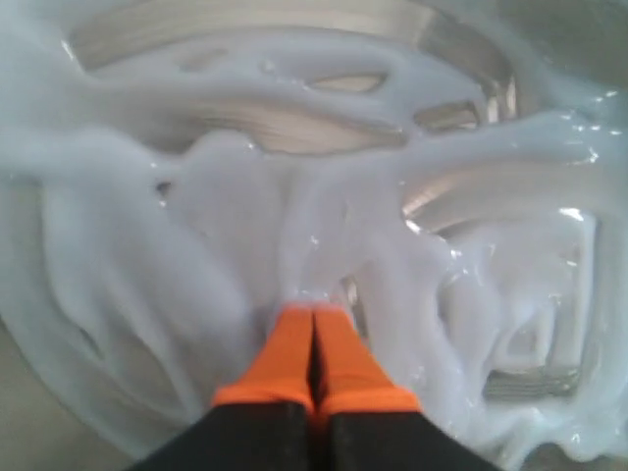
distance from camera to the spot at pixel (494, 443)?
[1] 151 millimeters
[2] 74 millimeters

1

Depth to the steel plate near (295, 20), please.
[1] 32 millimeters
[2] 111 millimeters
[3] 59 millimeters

2

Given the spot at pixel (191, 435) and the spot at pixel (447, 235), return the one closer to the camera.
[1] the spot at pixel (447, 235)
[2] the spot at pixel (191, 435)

2

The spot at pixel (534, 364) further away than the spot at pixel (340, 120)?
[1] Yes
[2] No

1

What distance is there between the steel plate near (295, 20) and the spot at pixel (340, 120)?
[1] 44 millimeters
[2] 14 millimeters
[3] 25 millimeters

3

